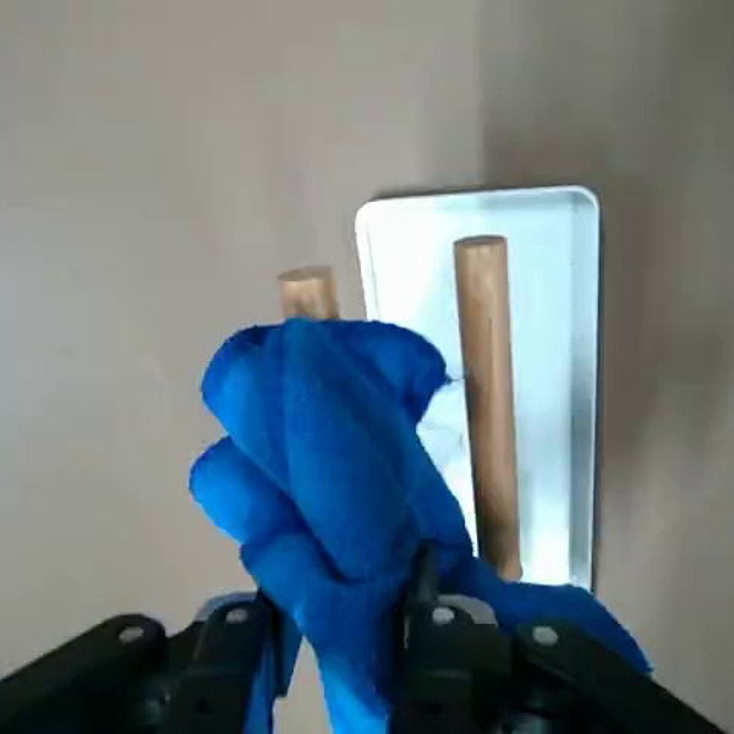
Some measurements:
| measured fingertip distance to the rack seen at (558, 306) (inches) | 6.1 |
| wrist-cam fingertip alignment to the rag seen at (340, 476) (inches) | left by 0.0, up by 1.4 |
